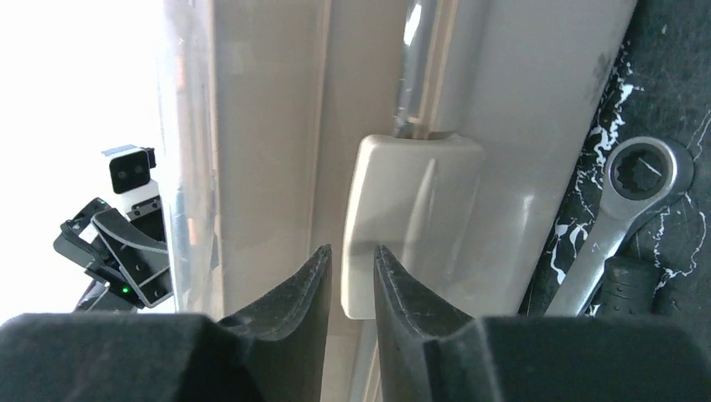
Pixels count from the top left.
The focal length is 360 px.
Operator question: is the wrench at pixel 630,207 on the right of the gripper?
Yes
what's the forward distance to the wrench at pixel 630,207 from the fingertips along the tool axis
0.9 in
